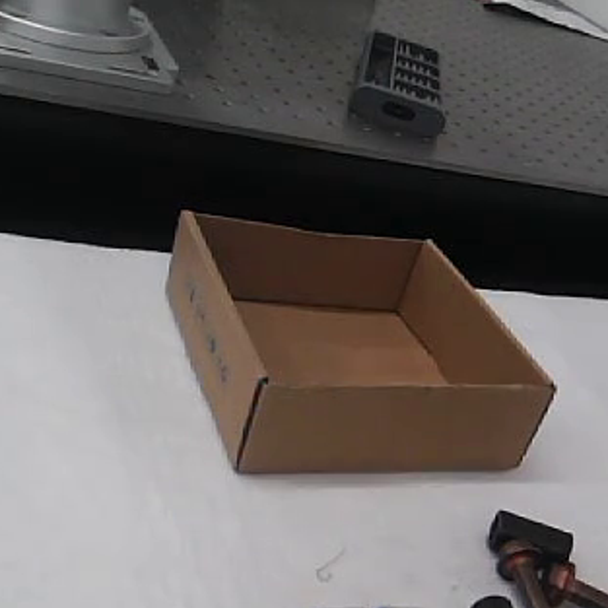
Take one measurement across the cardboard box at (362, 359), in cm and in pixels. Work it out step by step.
Physical span ≈ 17.5 cm
Edges: (182, 337), (552, 384)
Apparent span = sqrt((552 - 182)^2 + (384 - 337)^2) = 373 px
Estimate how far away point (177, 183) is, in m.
0.581
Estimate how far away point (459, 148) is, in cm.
67.2
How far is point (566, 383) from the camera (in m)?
0.562
